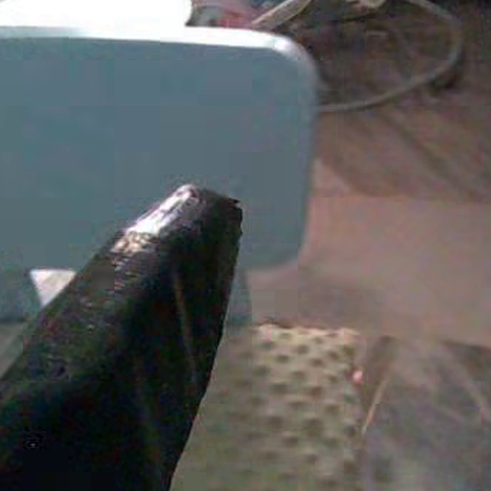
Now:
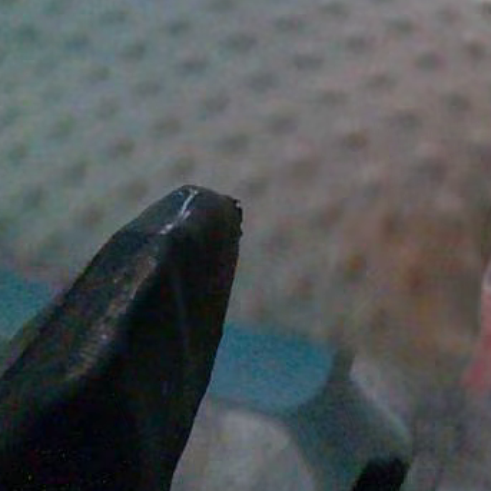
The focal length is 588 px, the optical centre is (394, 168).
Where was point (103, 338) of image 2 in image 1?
on the gripper
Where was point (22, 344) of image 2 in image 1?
on the gripper
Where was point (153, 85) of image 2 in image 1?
out of view
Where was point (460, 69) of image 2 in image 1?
out of view
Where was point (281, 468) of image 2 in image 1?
out of view
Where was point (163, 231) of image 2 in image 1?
on the gripper
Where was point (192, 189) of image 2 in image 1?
on the gripper
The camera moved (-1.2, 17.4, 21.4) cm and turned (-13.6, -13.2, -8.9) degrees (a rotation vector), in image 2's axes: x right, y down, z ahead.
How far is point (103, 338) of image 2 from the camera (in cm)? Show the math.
Match in image 1: it moves with the camera, so can't triangulate
Estimated depth ≈ 6.1 cm
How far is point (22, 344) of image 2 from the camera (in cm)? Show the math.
Match in image 1: it moves with the camera, so can't triangulate
Estimated depth ≈ 6.1 cm
